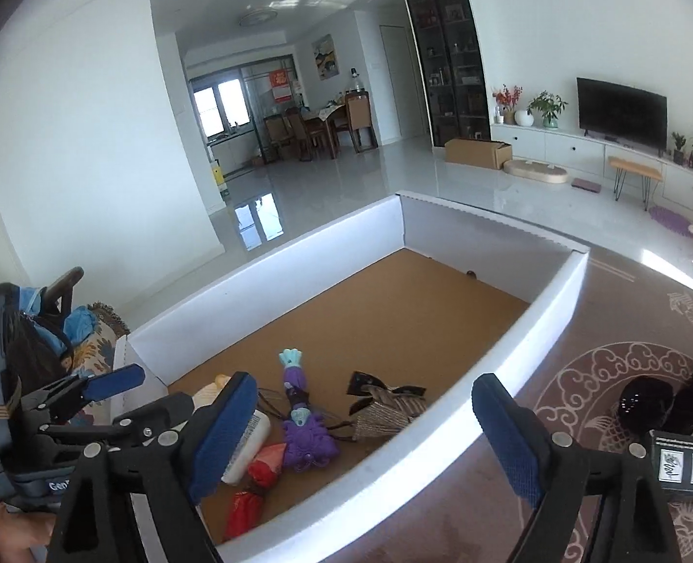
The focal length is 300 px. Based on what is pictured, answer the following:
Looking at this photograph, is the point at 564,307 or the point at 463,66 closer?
the point at 564,307

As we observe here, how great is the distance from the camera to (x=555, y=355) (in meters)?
0.24

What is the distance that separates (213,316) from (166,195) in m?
1.71

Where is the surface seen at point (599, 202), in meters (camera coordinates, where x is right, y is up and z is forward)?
(1.814, 0.606, 1.543)

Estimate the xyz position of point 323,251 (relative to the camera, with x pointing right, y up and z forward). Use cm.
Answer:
(-3.1, 4.0, 40.1)

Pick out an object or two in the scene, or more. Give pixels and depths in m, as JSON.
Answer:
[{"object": "patterned brown rug", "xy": [596, 374], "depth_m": 0.209}]

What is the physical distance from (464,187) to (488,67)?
1392 millimetres

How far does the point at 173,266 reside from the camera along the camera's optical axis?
1.82 meters

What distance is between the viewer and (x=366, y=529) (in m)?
0.15

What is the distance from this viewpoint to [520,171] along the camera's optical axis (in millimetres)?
2081

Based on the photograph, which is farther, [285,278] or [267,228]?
[267,228]

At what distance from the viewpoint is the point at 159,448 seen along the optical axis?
0.201 ft

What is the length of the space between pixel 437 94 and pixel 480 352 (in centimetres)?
337.7

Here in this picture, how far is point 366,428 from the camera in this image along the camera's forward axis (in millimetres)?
223

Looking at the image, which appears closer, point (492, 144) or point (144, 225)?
point (144, 225)

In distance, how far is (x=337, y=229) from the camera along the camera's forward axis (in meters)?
0.40

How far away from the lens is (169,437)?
0.07 m

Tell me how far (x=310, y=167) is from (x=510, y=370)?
12.867 ft
